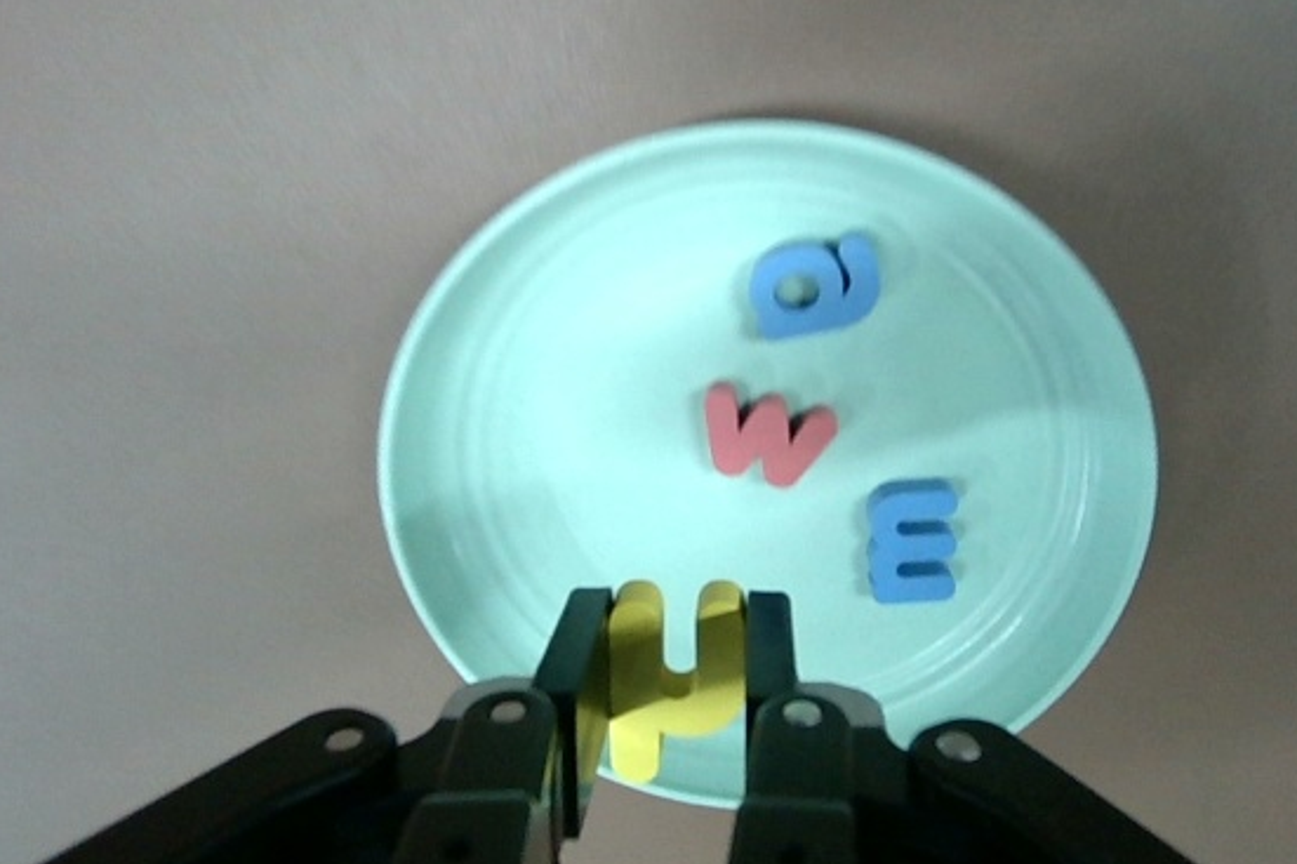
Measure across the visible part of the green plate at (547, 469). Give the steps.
True size ≈ 19.3 cm
Edges: (394, 366), (1154, 474)
Apparent size = √((1154 − 394)² + (474 − 366)²) = 768 px
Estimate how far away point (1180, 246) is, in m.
0.235
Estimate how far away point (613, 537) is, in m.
0.265
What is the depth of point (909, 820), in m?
0.106
